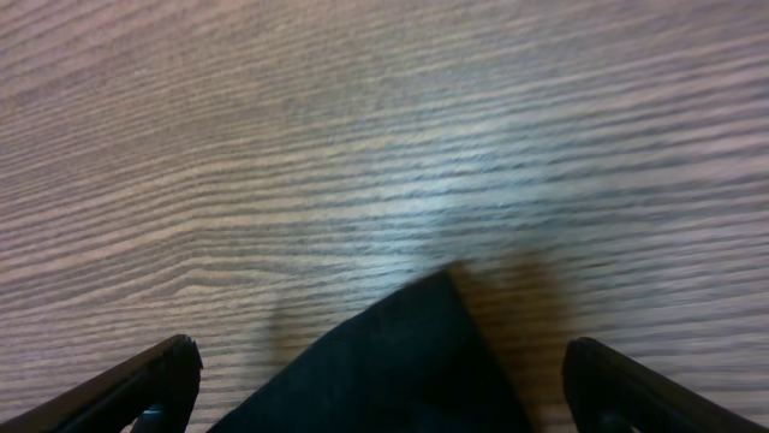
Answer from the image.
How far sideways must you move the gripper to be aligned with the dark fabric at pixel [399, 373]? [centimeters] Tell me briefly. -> Should be 0.6 centimetres right.
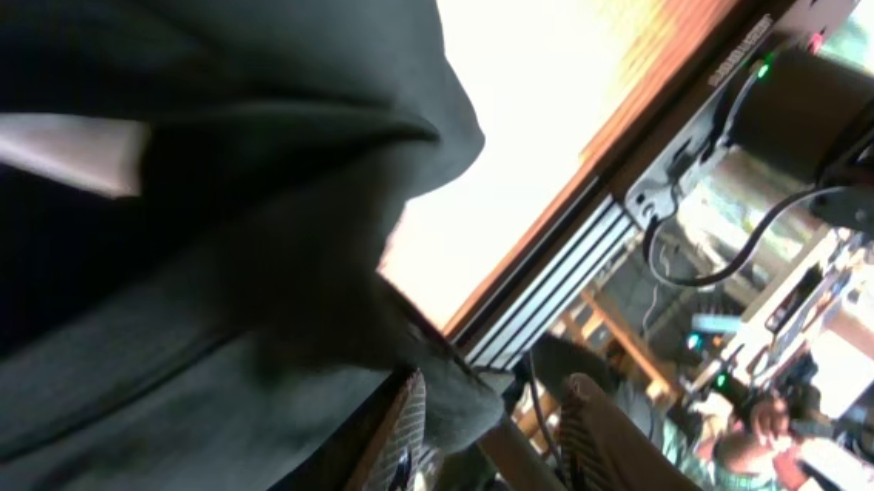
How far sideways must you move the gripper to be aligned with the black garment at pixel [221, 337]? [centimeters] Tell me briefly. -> Should be 7.7 centimetres left.
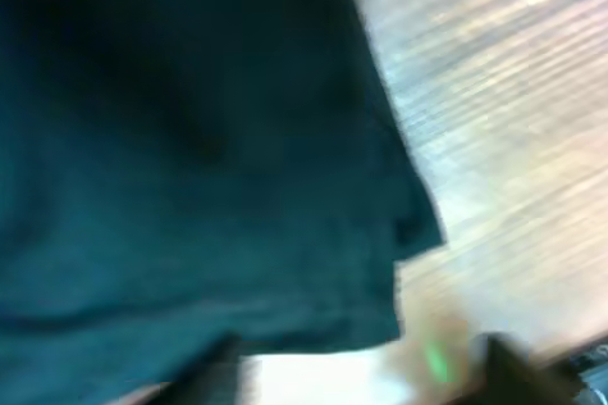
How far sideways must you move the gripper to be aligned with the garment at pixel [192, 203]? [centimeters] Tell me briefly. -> Should be 5.7 centimetres left.
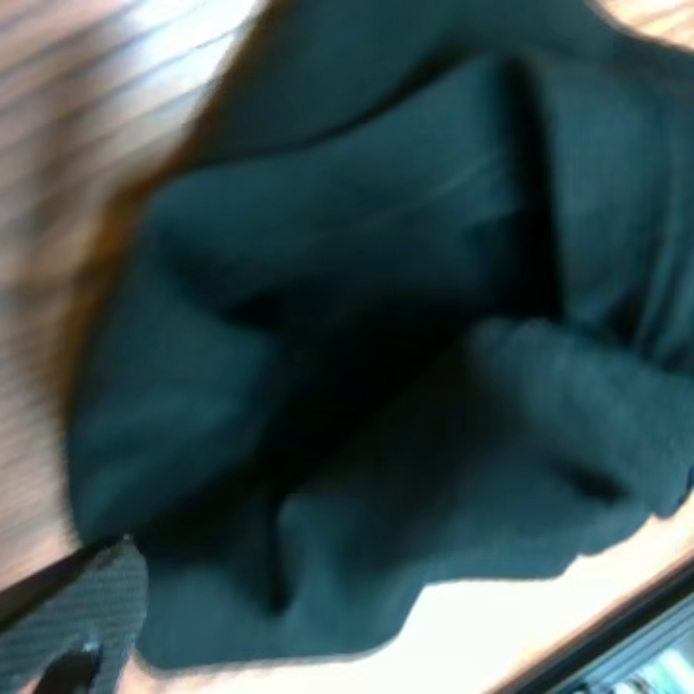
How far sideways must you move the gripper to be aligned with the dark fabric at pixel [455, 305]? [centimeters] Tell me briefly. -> Should be 0.8 centimetres right.
